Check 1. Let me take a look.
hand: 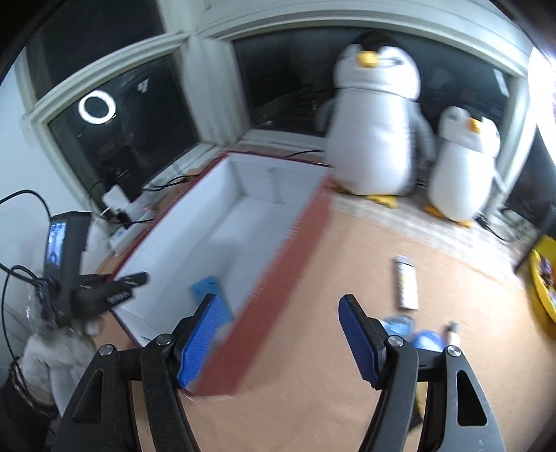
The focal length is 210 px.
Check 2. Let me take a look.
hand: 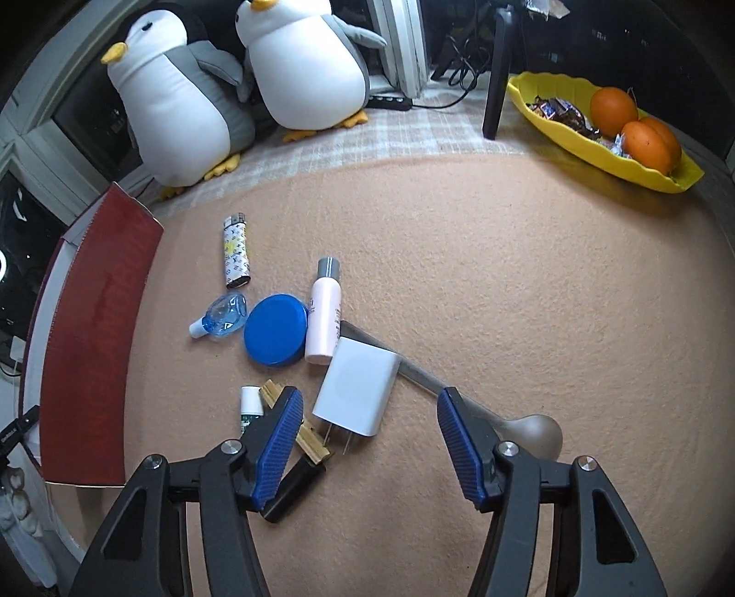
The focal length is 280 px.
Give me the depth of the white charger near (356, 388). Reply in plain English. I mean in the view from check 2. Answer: The depth is 0.145 m.
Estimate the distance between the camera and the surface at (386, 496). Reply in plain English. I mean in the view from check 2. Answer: Close to 0.142 m.
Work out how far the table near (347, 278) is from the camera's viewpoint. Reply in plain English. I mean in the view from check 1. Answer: The table near (347, 278) sits about 0.282 m away.
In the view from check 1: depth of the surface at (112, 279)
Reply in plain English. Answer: Looks like 0.213 m.
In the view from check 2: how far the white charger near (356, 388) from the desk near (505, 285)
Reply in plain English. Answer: Around 0.118 m.
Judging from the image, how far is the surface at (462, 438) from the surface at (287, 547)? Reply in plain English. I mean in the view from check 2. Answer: 0.152 m or so.
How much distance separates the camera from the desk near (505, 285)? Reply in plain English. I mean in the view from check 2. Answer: I'd say 0.174 m.
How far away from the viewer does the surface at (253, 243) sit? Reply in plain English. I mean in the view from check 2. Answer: Close to 0.233 m.
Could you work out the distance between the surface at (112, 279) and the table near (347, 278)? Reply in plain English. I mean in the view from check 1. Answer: Just about 0.317 m.
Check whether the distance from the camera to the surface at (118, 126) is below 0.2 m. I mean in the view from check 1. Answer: no
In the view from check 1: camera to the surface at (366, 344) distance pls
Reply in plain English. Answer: Roughly 0.071 m from the viewpoint.
